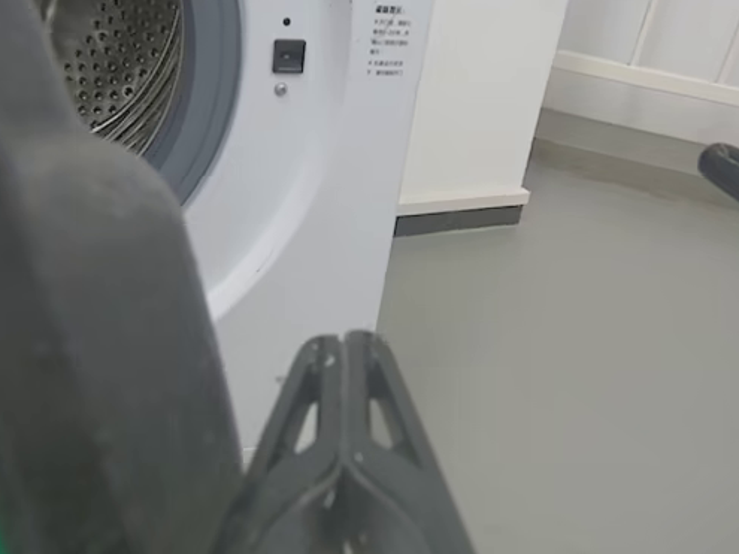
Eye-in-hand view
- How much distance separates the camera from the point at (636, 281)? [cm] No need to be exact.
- Roughly 131 centimetres from the viewpoint.
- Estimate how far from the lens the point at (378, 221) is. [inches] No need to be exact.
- I'd say 23 inches.
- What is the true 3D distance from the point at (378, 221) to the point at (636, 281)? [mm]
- Approximately 862 millimetres.
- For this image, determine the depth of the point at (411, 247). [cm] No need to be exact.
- Estimated at 132 centimetres.
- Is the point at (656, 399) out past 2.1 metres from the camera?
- no
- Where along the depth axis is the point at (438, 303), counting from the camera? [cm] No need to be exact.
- 117 centimetres or so.
